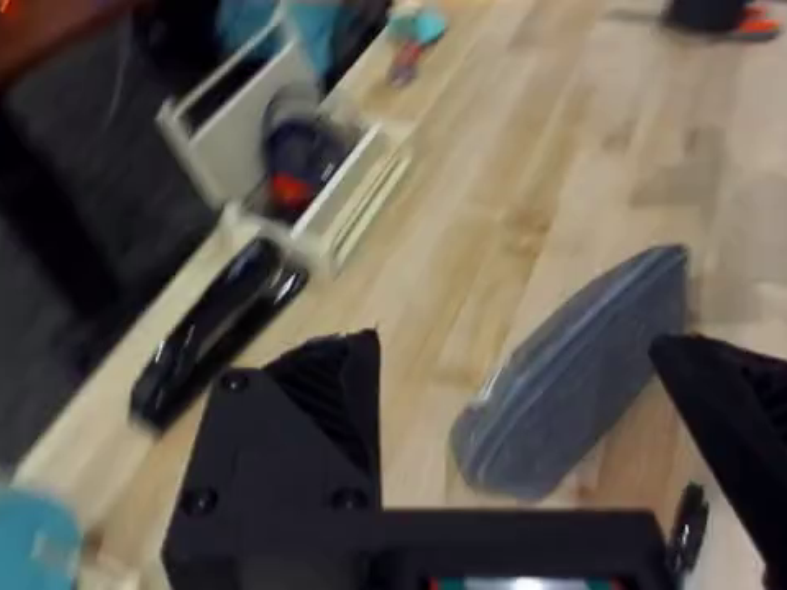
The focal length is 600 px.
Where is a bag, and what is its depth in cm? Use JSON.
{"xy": [574, 377], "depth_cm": 37.0}
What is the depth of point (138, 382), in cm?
45.4
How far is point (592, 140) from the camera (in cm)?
64.1
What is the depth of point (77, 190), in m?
2.08
